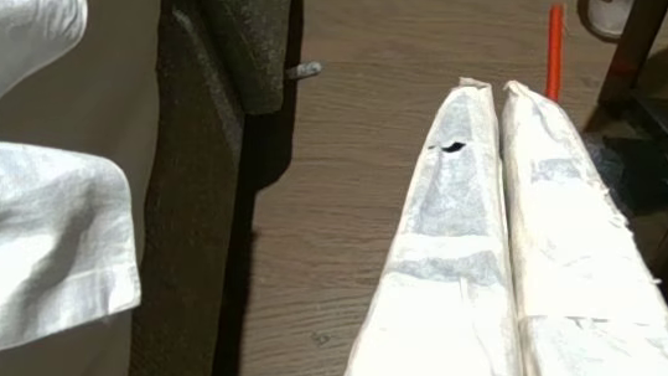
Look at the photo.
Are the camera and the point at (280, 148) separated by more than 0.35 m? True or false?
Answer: True.
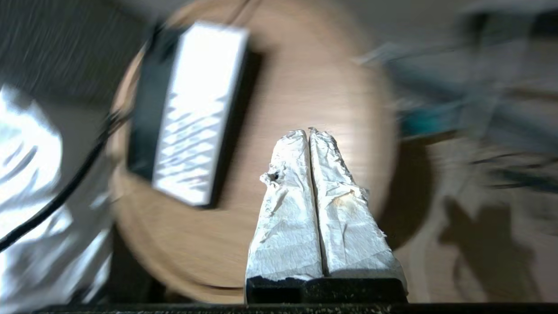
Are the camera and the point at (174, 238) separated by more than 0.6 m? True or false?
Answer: False.
